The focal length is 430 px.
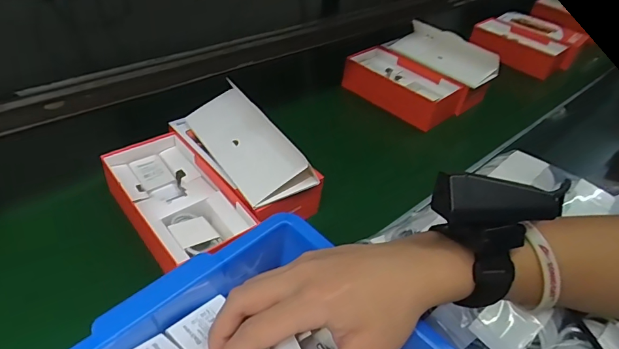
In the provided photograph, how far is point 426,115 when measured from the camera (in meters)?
0.632

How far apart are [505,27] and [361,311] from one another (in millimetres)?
917

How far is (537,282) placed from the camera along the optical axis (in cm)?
28.5

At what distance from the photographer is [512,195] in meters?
0.268

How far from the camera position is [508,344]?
31.3 centimetres

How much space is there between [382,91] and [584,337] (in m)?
0.455

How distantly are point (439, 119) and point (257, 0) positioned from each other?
1.081 m

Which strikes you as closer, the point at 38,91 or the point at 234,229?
the point at 234,229

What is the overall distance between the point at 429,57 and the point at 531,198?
534mm

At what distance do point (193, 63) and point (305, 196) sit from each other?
1.245 feet

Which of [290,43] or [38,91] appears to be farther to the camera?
[290,43]

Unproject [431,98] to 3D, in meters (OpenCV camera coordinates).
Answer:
(0.189, -0.118, 0.659)

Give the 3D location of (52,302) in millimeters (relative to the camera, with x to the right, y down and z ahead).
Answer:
(-396, 197, 658)

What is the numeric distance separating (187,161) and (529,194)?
362 millimetres

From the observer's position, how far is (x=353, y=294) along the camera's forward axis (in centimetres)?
25.5

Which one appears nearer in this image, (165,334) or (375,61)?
(165,334)

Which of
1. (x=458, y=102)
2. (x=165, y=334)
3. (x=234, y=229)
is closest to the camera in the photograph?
(x=165, y=334)

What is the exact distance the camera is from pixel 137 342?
0.284 metres

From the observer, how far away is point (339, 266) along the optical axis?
267mm

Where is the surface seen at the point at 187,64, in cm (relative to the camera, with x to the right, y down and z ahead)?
(-20.2, -18.2, 70.4)

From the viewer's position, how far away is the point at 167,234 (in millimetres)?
410

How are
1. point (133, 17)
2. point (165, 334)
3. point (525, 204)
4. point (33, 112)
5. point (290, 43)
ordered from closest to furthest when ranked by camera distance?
point (525, 204)
point (165, 334)
point (33, 112)
point (290, 43)
point (133, 17)

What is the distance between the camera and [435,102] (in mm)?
629
